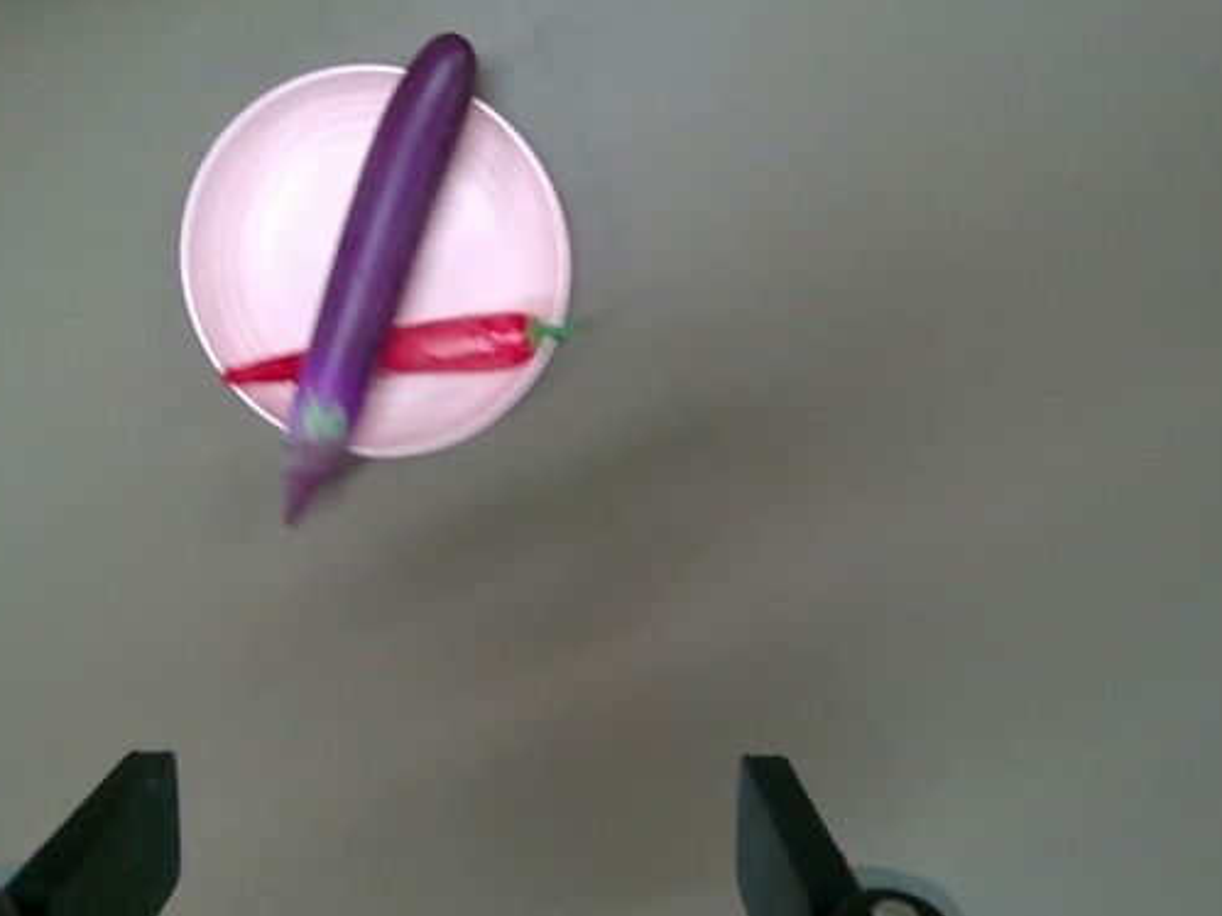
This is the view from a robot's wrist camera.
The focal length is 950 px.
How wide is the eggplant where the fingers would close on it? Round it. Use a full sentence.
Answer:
The real width of the eggplant is roughly 4 centimeters.
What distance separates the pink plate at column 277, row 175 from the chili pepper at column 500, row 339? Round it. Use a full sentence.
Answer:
A string stretched from the pink plate at column 277, row 175 to the chili pepper at column 500, row 339 would measure 14 centimeters.
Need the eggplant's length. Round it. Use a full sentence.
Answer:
The maximum extent of the eggplant is roughly 27 centimeters.
